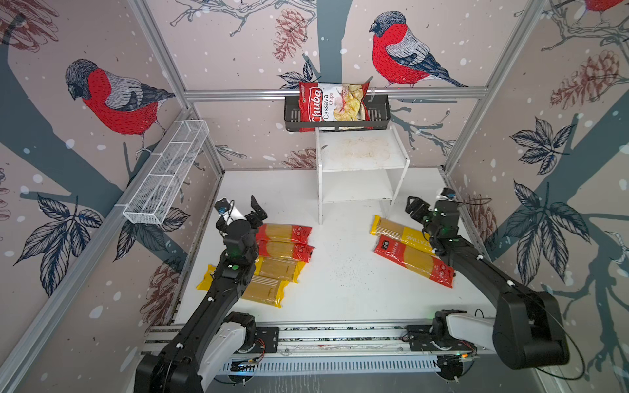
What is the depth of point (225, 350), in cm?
55.2
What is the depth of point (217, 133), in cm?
111.0
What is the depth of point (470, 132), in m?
1.081
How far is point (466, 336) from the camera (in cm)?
57.5
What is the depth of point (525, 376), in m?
0.701
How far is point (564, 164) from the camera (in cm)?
66.5
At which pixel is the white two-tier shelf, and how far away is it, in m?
(367, 166), 0.782 m
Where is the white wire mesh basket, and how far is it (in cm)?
(171, 166), 81.7 cm
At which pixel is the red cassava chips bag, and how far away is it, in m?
(318, 101), 0.881 m
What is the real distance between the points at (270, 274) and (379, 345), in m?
0.425
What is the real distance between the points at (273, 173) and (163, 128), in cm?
52.8
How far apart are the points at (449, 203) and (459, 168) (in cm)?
63.0
